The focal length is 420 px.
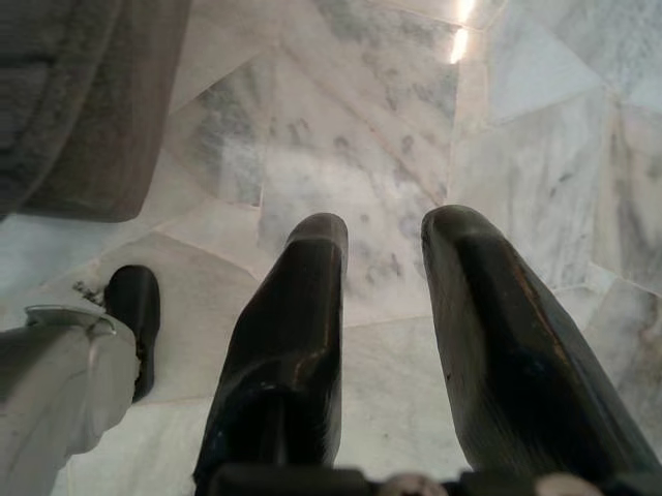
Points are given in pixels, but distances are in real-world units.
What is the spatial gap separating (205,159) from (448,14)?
1.629 ft

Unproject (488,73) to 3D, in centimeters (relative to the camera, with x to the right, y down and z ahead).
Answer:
(28.6, -30.5, 74.9)

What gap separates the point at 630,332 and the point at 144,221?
954 mm

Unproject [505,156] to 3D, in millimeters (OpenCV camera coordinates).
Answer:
(319, -156, 758)

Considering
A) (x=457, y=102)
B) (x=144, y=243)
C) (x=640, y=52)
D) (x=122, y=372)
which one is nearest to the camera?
(x=122, y=372)

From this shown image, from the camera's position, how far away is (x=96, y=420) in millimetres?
277

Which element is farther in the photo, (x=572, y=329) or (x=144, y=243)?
(x=144, y=243)

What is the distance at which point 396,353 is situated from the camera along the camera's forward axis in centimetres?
70.1

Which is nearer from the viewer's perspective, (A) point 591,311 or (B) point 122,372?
(B) point 122,372

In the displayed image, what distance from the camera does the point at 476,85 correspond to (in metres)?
0.742

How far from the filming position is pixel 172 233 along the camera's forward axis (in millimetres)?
621

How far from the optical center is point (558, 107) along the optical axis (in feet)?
2.603

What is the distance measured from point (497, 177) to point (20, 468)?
75.3 centimetres

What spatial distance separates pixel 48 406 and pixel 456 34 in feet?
2.574

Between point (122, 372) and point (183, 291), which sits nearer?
point (122, 372)

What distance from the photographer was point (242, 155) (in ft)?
2.121

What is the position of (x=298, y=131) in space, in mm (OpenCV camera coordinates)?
(-54, -176, 666)

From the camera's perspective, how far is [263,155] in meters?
0.654

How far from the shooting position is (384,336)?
0.695 metres

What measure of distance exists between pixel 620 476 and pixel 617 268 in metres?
0.945

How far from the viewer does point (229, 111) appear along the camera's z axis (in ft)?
2.102

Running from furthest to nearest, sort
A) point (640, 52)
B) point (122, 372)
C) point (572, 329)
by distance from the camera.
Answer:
1. point (640, 52)
2. point (122, 372)
3. point (572, 329)

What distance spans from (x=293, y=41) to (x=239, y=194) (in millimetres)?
263
